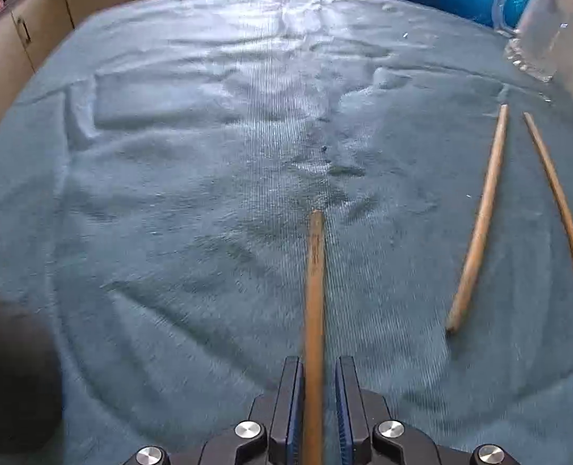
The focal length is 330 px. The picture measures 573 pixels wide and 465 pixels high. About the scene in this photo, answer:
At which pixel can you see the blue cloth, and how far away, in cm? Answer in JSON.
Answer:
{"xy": [197, 183], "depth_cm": 16.9}

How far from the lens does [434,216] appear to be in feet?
0.548

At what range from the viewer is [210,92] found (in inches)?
8.40

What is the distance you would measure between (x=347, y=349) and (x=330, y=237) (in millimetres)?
54

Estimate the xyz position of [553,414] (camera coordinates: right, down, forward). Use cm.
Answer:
(14.2, 9.2, 10.8)

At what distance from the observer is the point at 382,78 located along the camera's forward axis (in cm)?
23.6

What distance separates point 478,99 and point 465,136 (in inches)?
2.86

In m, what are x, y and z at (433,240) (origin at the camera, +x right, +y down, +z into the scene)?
(0.077, 0.003, 0.159)

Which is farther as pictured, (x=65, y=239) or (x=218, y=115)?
(x=218, y=115)

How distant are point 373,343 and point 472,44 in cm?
40.3

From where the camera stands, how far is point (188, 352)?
0.125 m

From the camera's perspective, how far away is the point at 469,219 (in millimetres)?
168

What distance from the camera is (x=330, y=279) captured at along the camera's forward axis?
145mm

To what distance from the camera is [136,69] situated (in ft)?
0.769

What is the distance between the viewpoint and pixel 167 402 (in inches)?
4.45

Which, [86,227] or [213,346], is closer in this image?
[213,346]

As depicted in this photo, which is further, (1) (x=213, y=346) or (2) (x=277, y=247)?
(2) (x=277, y=247)

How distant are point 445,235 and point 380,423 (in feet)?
0.393

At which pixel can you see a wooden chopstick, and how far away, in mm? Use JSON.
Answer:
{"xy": [314, 330], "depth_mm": 131}
